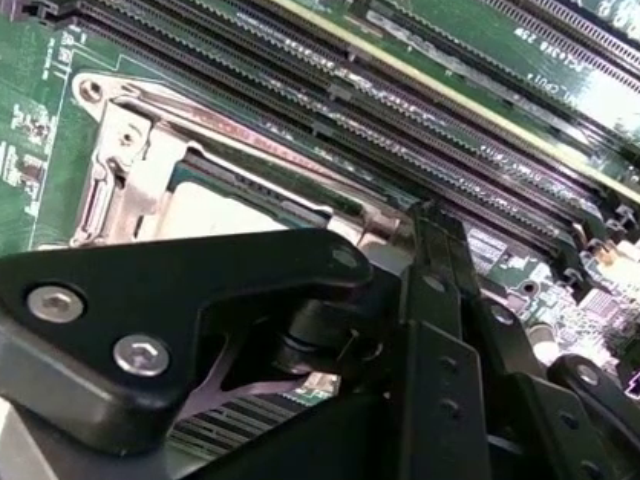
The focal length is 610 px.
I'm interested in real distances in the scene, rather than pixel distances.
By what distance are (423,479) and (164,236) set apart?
11.8 centimetres

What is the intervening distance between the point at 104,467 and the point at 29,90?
0.120m

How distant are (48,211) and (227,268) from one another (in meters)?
0.103

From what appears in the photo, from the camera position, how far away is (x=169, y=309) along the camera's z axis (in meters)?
0.083

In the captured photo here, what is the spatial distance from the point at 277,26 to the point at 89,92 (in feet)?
0.175

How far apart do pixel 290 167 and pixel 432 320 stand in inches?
2.65

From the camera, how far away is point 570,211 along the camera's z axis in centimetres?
14.9

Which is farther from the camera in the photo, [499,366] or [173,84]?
[173,84]

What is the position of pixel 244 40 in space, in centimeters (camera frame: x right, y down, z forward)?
(-1.7, -4.5, 14.2)

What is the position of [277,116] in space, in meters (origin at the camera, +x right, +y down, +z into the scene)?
(-0.010, -0.030, 0.151)

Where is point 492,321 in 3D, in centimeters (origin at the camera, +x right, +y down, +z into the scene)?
(3.5, 1.6, 11.8)

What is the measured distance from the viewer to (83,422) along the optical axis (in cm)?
7.1

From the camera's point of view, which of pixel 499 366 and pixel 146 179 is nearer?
pixel 499 366

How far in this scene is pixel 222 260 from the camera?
98mm

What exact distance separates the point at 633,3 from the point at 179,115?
107mm

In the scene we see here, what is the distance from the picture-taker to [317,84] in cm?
14.5

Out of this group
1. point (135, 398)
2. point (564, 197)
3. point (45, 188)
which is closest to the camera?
point (135, 398)

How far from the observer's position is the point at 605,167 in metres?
0.141

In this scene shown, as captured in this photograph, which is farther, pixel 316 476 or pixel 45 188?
pixel 45 188

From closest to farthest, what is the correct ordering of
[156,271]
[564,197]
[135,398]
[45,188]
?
[135,398], [156,271], [564,197], [45,188]

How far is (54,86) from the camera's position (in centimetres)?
15.9

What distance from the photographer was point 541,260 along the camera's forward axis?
157 millimetres

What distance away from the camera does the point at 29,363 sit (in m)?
0.071
